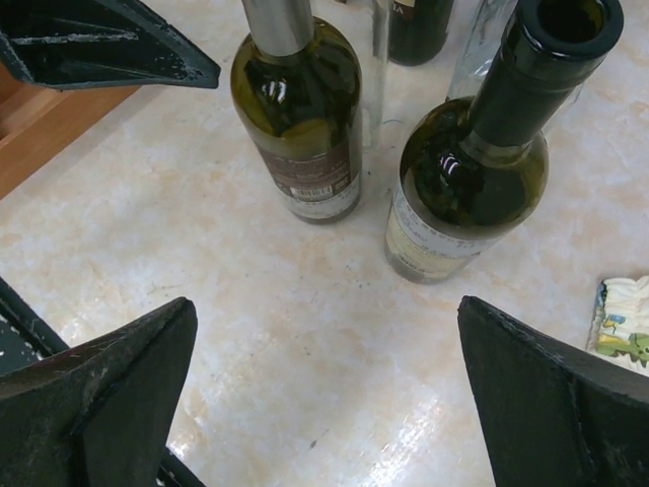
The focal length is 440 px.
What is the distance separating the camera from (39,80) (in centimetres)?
19.2

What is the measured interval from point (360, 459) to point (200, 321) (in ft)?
0.61

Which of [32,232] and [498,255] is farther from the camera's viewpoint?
[32,232]

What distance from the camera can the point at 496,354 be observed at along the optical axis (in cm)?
11.3

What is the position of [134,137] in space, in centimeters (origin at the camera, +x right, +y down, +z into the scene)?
(-19.3, -10.8, 45.2)

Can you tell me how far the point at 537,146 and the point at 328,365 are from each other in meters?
0.26

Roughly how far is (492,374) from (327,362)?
280mm

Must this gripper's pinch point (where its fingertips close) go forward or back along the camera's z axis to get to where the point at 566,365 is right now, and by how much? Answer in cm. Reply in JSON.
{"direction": "back", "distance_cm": 6.4}

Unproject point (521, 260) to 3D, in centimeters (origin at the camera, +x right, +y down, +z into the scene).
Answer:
(17.9, 1.5, 39.1)

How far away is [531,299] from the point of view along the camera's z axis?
382mm

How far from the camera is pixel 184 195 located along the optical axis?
1.420ft

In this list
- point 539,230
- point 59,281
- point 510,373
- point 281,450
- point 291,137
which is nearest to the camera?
point 510,373

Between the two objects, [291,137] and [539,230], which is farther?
[539,230]

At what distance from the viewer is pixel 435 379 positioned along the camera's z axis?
37.4 cm

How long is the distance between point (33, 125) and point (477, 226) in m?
0.41

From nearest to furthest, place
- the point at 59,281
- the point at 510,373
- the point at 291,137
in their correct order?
the point at 510,373 < the point at 291,137 < the point at 59,281

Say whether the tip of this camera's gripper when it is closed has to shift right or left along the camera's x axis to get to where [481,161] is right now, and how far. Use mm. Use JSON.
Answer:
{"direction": "right", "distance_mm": 67}

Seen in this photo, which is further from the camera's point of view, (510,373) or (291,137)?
(291,137)

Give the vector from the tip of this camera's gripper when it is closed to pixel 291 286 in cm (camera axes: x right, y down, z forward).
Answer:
(-3.1, 1.8, 25.4)

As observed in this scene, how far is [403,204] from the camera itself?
24.0cm

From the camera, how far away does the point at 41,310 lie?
1.372 ft

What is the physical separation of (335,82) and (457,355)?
10.23 inches

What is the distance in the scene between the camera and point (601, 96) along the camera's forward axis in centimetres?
42.1

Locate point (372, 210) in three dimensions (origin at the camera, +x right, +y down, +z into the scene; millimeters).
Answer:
(46, -31, 413)

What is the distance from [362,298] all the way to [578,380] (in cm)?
31.9

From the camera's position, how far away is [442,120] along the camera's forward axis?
206mm

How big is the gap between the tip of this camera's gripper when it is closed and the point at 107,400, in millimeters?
74
